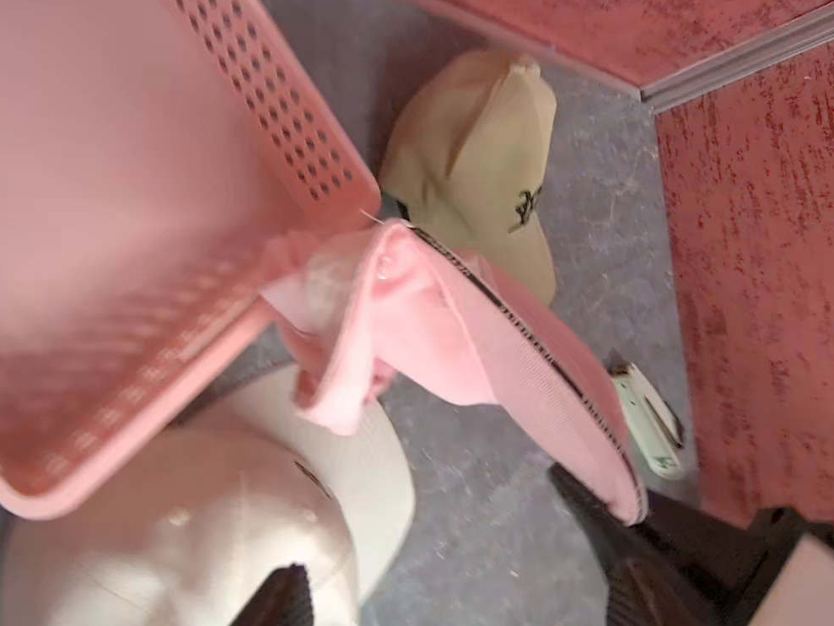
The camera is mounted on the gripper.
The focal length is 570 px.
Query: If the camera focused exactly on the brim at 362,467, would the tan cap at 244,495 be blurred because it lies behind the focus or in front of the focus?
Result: in front of the focus
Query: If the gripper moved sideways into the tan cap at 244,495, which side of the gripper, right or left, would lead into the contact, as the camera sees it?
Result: left
